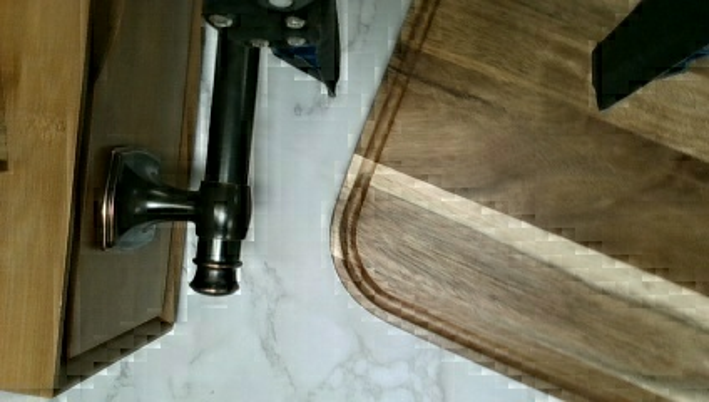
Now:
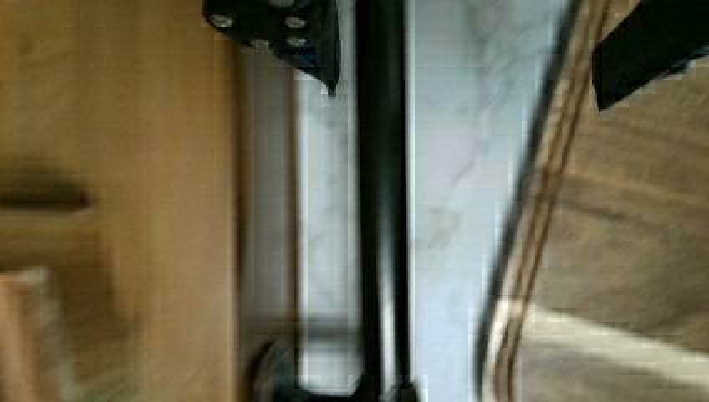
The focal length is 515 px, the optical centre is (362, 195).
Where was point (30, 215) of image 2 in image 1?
out of view
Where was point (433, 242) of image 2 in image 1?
[314, 107]
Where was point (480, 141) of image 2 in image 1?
[359, 24]
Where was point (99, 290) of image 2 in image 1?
out of view
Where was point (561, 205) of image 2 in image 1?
[415, 78]
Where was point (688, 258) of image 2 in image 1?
[514, 133]
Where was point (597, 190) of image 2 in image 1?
[446, 69]
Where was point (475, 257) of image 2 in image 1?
[345, 123]
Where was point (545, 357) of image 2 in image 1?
[387, 205]
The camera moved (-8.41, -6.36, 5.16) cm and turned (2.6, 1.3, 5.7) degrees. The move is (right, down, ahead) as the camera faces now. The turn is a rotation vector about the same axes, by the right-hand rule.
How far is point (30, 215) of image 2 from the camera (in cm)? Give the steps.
In image 1: out of view, so can't triangulate
Depth by eye ≈ 13.1 cm
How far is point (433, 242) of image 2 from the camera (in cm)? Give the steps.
In image 1: (314, 107)
Lens distortion: small
Corrected for the turn = (314, 107) rotated by (-2.6, -1.3, -5.7) degrees = (295, 136)
Disparity in x = 295 - 433 = -138 px
Pixels from centre = 295 - 362 = -67 px
Depth = (focal length × move right - pixels from centre × move ahead) / disparity = (515 × (-8.41) - (-67) × 5.16) / (-138) = (-4331.15 - (-345.72)) / (-138) = -3985.43 / (-138) = 28.9 cm
